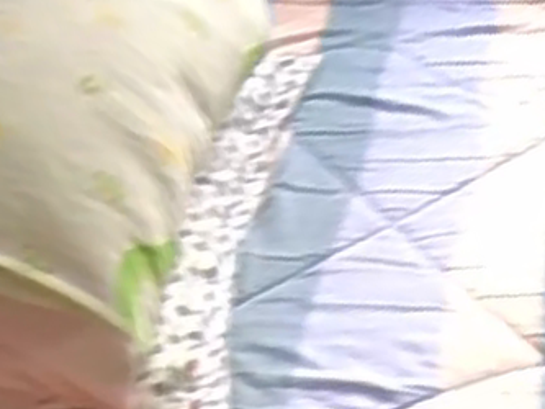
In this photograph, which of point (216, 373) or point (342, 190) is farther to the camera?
point (342, 190)

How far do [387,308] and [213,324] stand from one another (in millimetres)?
182

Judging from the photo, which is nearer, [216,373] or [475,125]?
[216,373]

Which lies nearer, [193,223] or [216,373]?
[216,373]

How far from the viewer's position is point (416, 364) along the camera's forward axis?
114.1 cm

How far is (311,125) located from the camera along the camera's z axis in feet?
4.93

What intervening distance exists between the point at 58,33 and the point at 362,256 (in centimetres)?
40.8

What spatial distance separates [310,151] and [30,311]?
517 millimetres

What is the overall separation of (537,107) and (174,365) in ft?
2.04

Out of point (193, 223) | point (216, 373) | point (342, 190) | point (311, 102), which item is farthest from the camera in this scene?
point (311, 102)

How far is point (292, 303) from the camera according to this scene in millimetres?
1243

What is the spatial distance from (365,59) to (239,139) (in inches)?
10.79

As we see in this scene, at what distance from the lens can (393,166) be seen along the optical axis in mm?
1431

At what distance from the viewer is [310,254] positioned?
1312mm

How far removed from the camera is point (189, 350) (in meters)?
1.16

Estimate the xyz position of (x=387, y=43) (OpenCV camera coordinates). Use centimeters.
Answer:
(16.5, -23.1, 166.3)

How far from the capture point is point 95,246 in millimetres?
1087

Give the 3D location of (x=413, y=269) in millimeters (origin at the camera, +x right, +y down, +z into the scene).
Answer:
(154, 71, 1260)

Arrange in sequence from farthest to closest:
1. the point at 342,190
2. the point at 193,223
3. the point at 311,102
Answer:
the point at 311,102, the point at 342,190, the point at 193,223

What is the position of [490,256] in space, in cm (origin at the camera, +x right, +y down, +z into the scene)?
(23.7, 5.6, 125.1)

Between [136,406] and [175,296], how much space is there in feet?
0.44

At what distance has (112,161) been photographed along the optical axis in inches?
44.60

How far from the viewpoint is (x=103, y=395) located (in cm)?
107.2
